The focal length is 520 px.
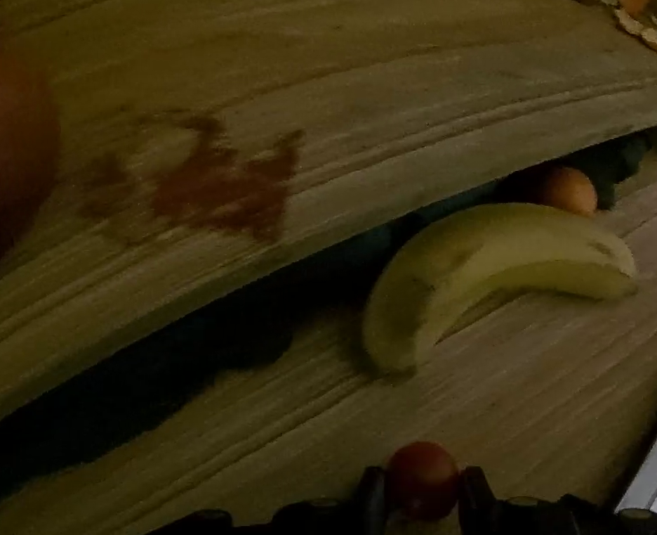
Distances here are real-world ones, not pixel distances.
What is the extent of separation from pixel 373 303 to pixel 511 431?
7.3 cm

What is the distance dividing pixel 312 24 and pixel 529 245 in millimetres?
120

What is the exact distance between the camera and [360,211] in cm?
14.5

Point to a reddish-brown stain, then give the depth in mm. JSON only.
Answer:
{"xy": [206, 185], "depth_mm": 143}

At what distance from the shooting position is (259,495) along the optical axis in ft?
0.54

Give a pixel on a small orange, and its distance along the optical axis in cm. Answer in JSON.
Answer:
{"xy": [568, 191], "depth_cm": 21.3}

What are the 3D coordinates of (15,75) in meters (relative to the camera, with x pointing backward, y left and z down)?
(-0.101, 0.075, -0.048)

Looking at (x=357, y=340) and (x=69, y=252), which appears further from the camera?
(x=357, y=340)

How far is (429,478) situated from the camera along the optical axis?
0.478 ft

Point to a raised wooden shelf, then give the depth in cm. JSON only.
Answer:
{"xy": [348, 65], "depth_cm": 17.3}

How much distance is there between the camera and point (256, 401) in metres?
0.18

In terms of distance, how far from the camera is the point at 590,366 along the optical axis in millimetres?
200

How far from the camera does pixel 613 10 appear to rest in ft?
0.77

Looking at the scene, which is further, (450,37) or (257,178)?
(450,37)

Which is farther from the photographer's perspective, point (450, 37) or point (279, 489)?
point (450, 37)

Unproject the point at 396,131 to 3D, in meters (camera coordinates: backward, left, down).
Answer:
(-0.161, -0.020, -0.043)

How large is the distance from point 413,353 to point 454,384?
2.5 cm

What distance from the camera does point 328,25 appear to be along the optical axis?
0.18 m

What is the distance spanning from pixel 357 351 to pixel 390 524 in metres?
0.07

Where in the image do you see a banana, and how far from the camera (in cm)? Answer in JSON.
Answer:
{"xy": [486, 276], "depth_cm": 18.8}

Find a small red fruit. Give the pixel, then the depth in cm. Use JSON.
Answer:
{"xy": [423, 477], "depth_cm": 14.6}

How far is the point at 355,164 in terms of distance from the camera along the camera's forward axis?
0.15 meters
